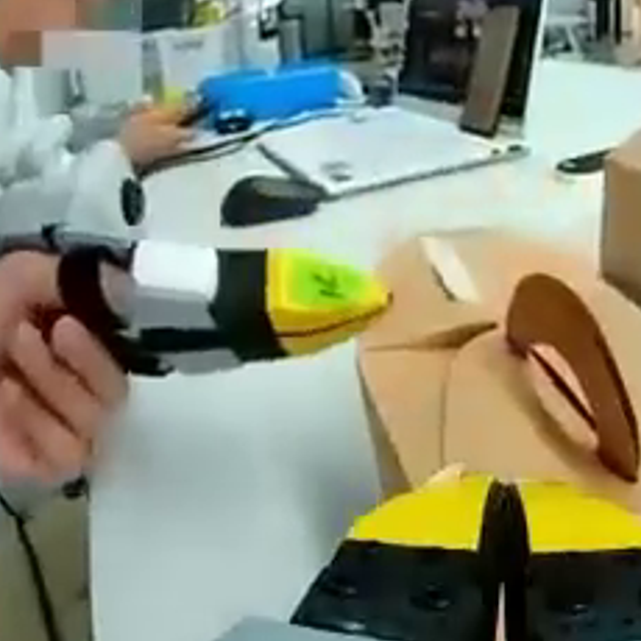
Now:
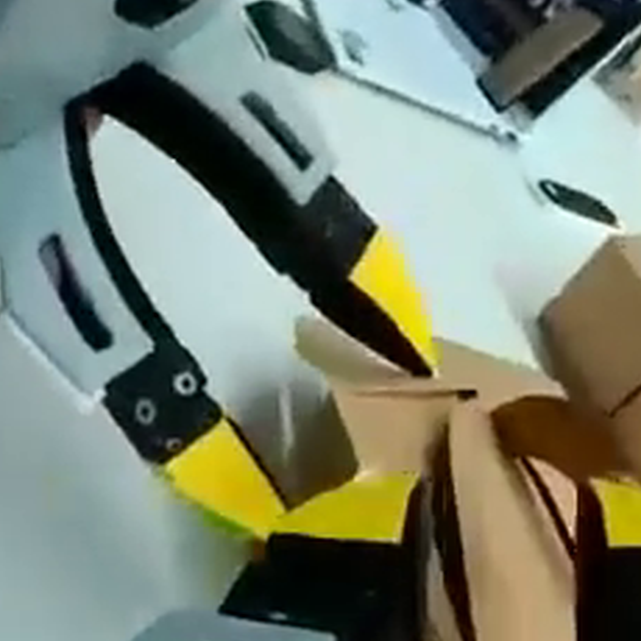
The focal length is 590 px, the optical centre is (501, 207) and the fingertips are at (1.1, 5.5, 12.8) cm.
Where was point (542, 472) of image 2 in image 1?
[546, 355]
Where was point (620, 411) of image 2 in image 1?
out of view
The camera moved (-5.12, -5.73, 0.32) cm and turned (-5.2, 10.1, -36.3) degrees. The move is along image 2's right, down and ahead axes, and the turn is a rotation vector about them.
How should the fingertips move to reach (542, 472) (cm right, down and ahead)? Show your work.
Match in image 1: (546, 355)
Lens distortion: too large to triangulate
Depth by eye ≈ 15.1 cm
Right of the camera ≈ 1.1 cm
Down from the camera ≈ 7.3 cm
From the fingertips = (right, down, depth) − fingertips = (1.1, 7.3, 15.1) − (1.1, 5.5, 12.8) = (0.0, 1.8, 2.3) cm
Would closing now pinch that exact spot? no
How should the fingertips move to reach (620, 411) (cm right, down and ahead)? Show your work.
Match in image 1: out of view, so can't triangulate
Depth by eye ≈ 33.3 cm
Right of the camera ≈ 7.1 cm
Down from the camera ≈ 12.2 cm
From the fingertips = (right, down, depth) − fingertips = (7.1, 12.2, 33.3) − (1.1, 5.5, 12.8) = (6.0, 6.7, 20.5) cm
Would closing now pinch that exact spot? no
